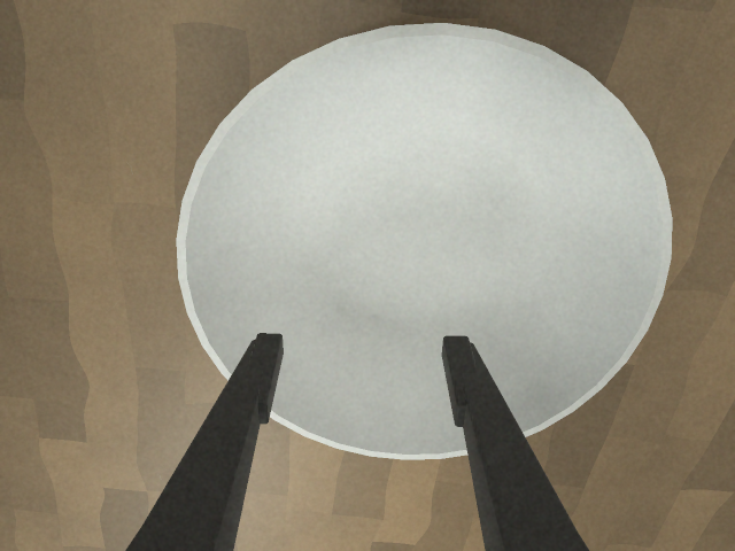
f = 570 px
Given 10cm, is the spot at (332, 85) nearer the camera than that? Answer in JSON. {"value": false}
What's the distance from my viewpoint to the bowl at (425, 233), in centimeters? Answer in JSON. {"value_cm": 22.0}
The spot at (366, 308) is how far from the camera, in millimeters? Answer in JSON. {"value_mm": 237}
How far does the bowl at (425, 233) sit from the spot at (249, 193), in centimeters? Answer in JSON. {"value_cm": 6.8}
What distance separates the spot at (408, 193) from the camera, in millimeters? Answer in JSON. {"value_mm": 212}
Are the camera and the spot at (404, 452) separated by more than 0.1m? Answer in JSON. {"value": true}
